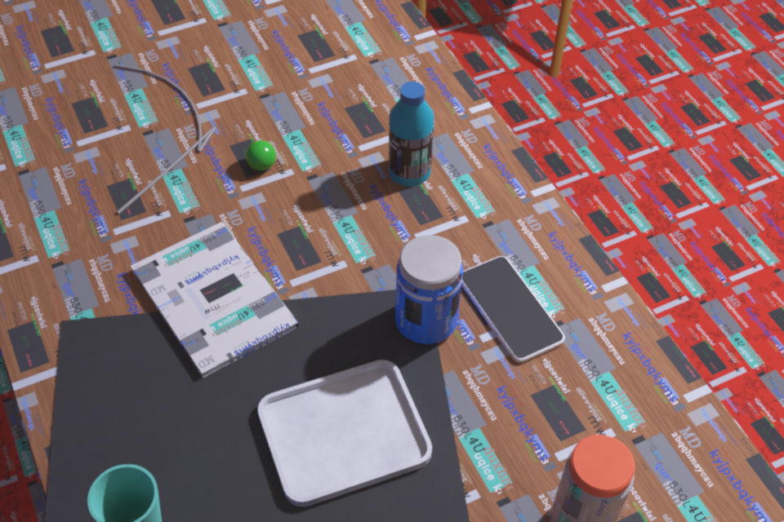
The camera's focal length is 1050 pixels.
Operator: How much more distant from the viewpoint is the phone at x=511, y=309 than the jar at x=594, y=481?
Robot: ~0.9 feet
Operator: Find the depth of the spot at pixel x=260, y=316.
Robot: ~4.1 feet
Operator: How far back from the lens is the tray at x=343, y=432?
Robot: ~3.8 feet
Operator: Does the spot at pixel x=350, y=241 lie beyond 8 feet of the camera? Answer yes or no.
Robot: no
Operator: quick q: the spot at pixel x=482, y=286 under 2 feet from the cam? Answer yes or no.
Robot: no
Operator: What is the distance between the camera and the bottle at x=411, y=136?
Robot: ~4.3 feet
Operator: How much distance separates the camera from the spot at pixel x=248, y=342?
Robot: ~4.0 feet
